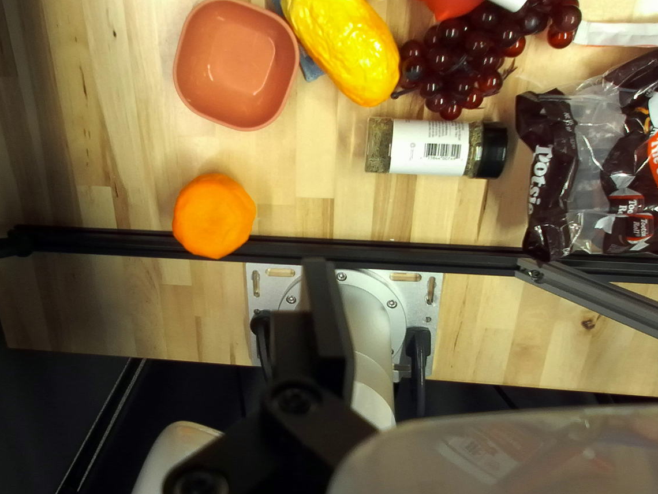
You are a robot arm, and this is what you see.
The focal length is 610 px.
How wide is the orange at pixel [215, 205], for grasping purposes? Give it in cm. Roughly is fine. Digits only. 7
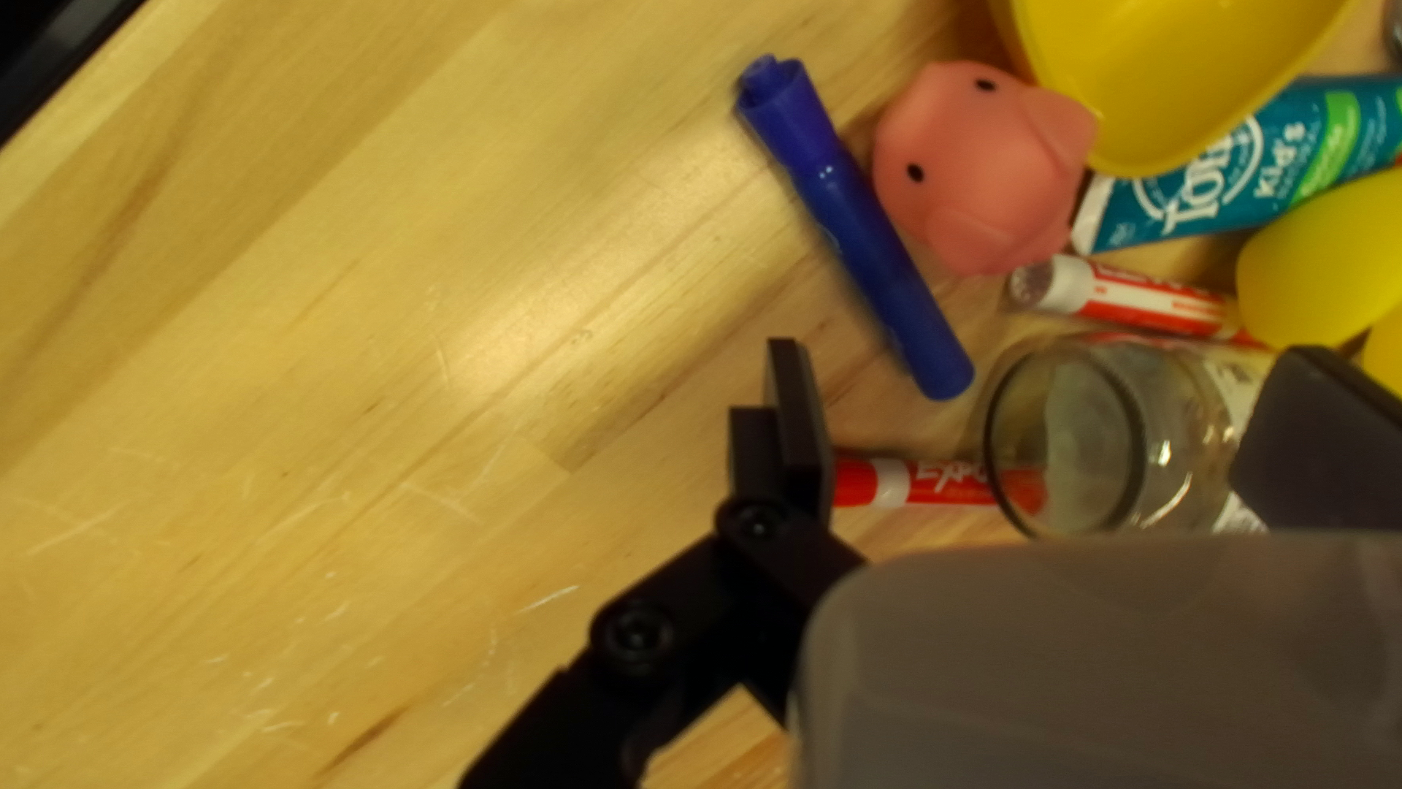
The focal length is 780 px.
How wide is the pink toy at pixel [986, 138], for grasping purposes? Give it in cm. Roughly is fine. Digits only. 4
